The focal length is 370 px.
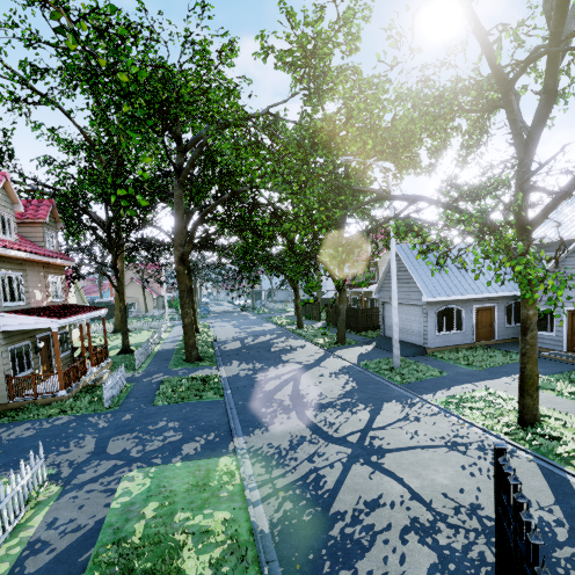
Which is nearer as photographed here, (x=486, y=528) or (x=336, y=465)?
(x=486, y=528)

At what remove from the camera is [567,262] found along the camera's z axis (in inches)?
675

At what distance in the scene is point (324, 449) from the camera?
9.95 m

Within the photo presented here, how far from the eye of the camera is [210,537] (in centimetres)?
675

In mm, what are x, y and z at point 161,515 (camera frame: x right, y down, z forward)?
(-2556, 4692, 7519)

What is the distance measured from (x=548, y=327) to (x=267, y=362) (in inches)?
612

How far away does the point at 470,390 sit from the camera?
13695 millimetres

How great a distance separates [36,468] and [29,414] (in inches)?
278

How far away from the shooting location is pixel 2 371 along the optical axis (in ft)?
49.6

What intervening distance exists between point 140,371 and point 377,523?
58.3 ft

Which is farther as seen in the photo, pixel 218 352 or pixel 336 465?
pixel 218 352

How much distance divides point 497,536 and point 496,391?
11.3 metres

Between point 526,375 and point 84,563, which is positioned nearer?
point 84,563

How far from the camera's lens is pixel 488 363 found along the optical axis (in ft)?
56.2

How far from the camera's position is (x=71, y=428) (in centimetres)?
1283

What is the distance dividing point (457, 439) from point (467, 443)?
1.03 ft

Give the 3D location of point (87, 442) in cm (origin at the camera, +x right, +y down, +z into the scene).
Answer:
(-606, 478, 1159)

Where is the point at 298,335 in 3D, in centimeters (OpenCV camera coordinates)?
(106, 430, 3211)

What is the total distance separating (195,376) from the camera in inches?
758

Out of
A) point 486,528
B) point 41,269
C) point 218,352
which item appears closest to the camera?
point 486,528

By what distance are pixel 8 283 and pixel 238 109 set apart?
555 inches

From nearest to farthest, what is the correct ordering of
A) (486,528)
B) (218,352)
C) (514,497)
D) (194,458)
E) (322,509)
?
(514,497) < (486,528) < (322,509) < (194,458) < (218,352)

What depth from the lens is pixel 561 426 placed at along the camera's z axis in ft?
32.5
